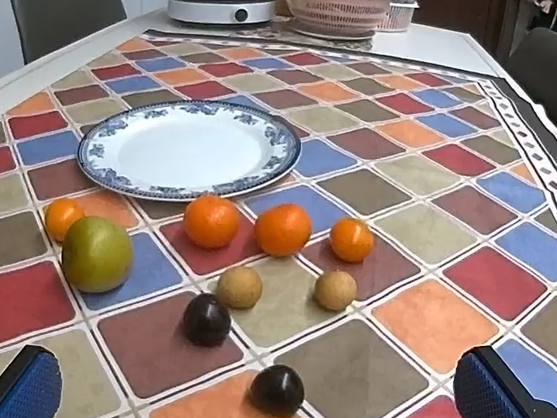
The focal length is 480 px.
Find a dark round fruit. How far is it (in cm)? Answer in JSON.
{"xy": [205, 322], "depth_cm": 26.1}
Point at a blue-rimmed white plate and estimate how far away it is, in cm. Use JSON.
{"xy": [183, 150], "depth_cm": 46.8}
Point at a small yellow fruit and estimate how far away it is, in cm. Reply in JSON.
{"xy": [240, 287], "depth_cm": 28.6}
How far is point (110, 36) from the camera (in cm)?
90.1
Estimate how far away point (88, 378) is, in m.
0.24
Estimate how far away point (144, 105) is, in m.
0.58
